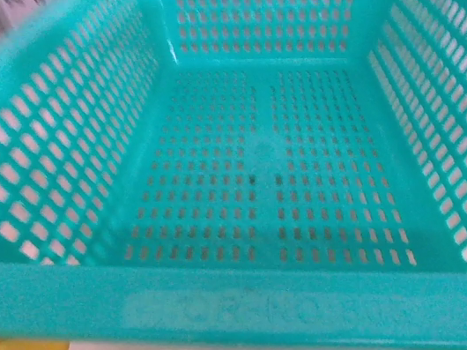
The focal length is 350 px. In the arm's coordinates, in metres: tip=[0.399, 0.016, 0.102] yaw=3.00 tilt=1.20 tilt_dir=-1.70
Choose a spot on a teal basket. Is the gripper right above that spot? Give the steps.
Teal basket: pixel (257, 167)
Spot straight below the gripper: (234, 329)
Offset right in the image ≈ 0.015 m
Offset up in the image ≈ 0.151 m
Image right, in the arm's axes = (cos(yaw), sin(yaw)) = (cos(3.00), sin(3.00)) = (-0.990, 0.141)
Image up, in the arm's axes = (-sin(yaw), cos(yaw)) = (-0.141, -0.990)
Move = offset right × image right + offset up × image up = 0.015 × (-0.990, 0.141) + 0.151 × (-0.141, -0.990) = (-0.036, -0.147) m
New position = tip + move = (0.399, 0.016) + (-0.036, -0.147) = (0.363, -0.131) m
Distance to move = √((-0.036)² + (-0.147)²) = 0.151 m
Lined up (within 0.02 m)? 0.151 ≥ 0.02, so no
